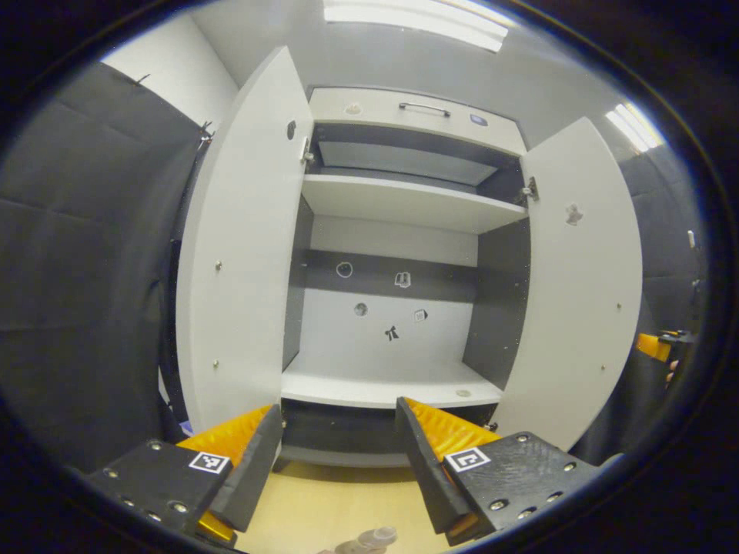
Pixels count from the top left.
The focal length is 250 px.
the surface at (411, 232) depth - 710 mm
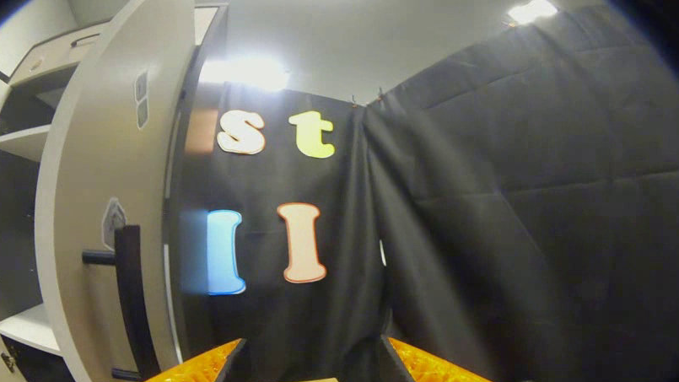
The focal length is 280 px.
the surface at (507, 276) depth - 549 mm
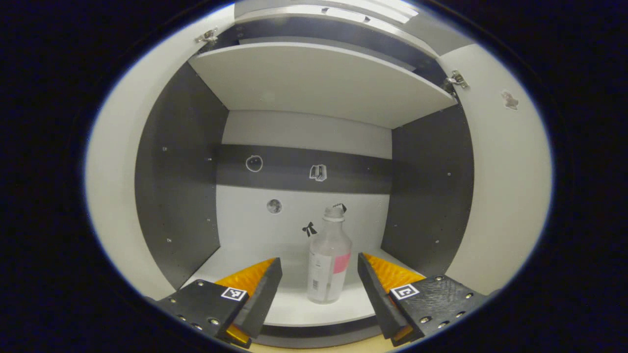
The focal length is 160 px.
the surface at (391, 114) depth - 358 mm
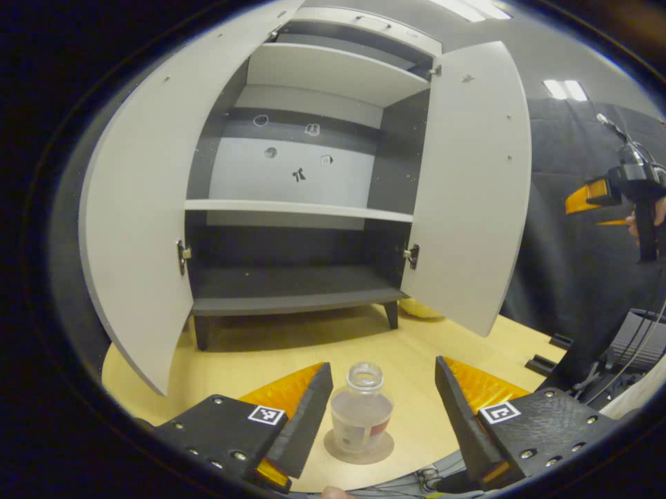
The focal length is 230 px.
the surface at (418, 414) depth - 265 mm
